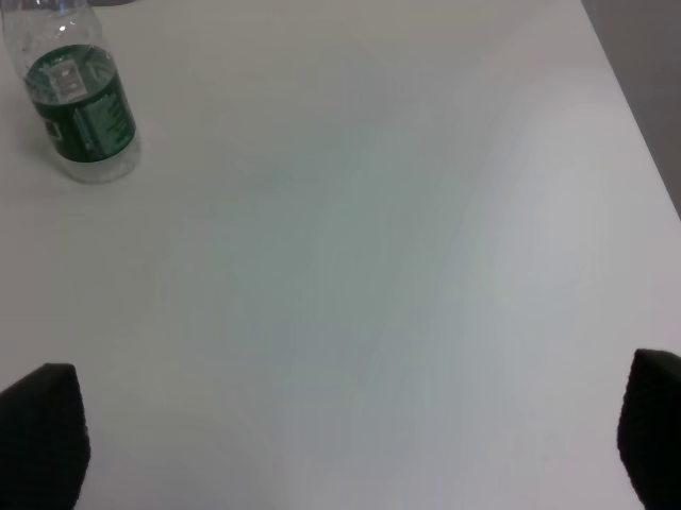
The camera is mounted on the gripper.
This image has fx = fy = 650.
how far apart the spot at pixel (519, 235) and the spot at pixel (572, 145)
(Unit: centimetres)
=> Roughly 11.3 cm.
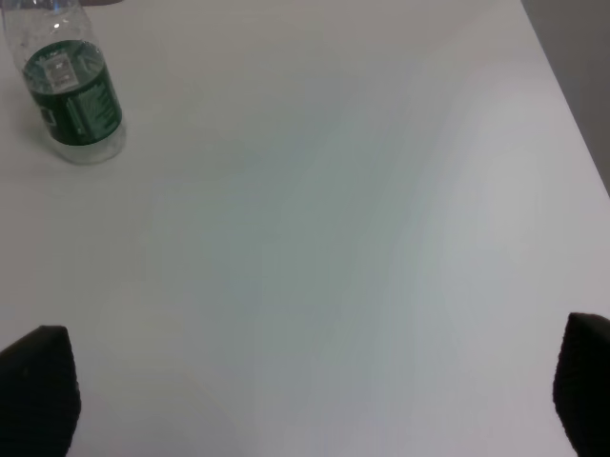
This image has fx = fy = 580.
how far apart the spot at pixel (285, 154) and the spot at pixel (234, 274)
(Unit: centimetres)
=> Roughly 12.4 cm.
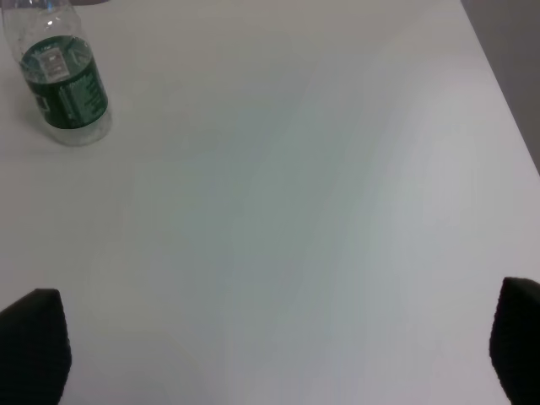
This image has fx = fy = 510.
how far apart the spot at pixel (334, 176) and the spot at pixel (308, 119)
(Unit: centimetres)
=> Roughly 7.5 cm.
